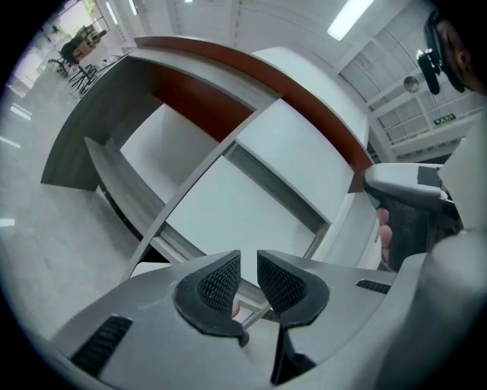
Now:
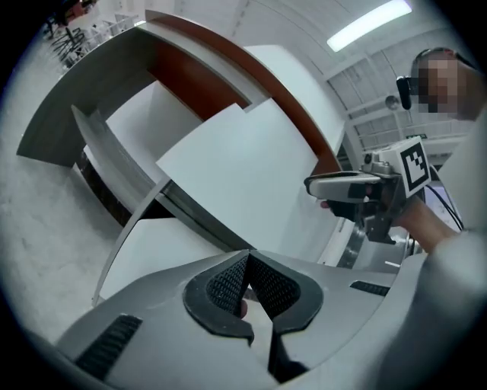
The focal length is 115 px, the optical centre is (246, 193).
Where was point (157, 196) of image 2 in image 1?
[155, 243]
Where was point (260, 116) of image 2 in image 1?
[272, 127]
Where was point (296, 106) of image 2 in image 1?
[317, 105]
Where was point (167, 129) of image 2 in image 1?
[181, 151]
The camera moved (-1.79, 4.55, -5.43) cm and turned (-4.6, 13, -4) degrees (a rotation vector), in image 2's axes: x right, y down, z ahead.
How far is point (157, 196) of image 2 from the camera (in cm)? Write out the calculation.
Match in image 1: (155, 243)
Lens distortion: too large to triangulate
Estimated depth ~ 15.5 cm
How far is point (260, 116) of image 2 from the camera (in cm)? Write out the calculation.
Match in image 1: (272, 127)
Lens distortion: too large to triangulate
Estimated depth ~ 20.6 cm
